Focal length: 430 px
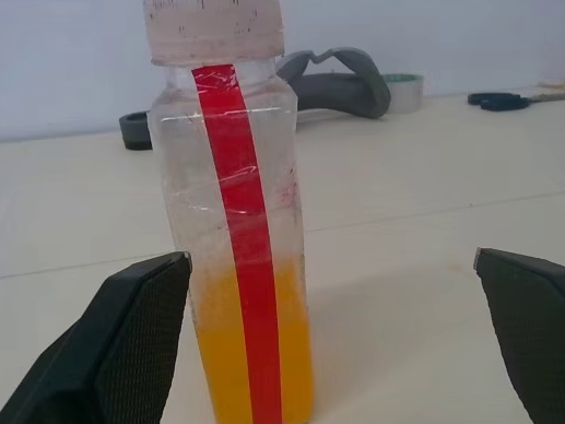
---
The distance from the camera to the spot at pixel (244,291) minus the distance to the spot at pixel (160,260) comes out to 0.038 metres.
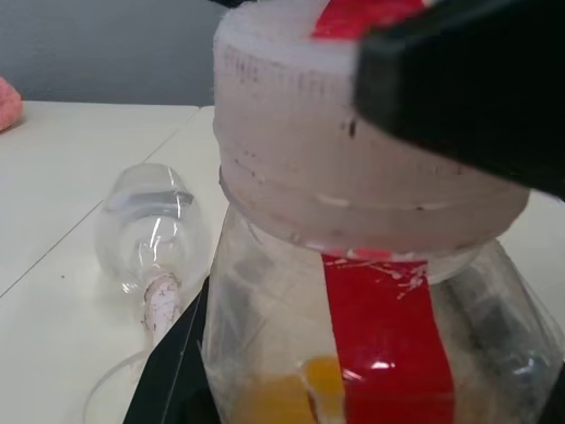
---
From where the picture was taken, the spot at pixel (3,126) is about 0.534 metres away.
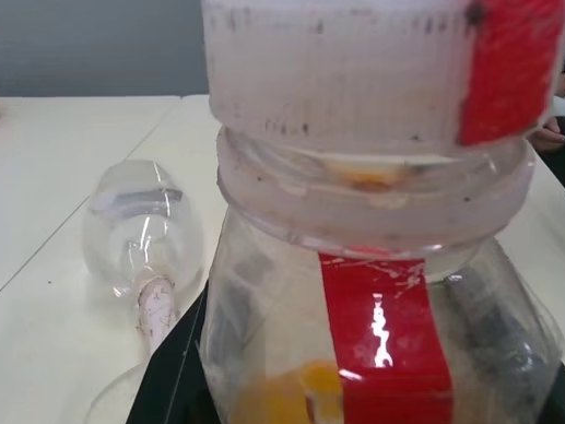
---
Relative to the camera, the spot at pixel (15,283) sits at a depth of 0.277 metres.
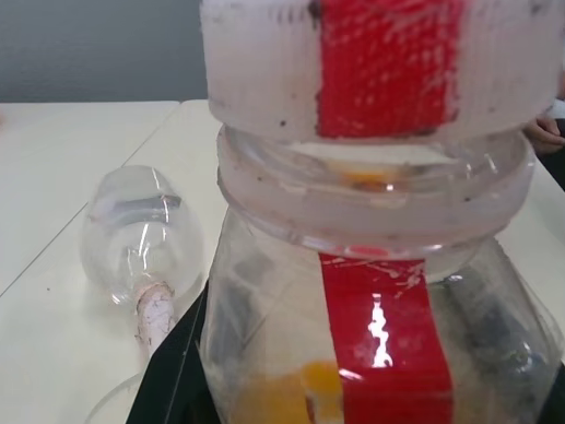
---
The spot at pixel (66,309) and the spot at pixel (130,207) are 0.081 metres apart.
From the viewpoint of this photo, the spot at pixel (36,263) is 0.300 metres away.
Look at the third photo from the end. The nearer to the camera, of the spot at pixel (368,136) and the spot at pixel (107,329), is the spot at pixel (368,136).
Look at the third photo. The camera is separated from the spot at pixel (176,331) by 0.071 metres.
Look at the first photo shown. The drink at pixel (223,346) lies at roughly 0.145 metres from the camera.
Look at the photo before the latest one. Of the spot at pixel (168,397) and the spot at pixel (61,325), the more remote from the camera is the spot at pixel (61,325).
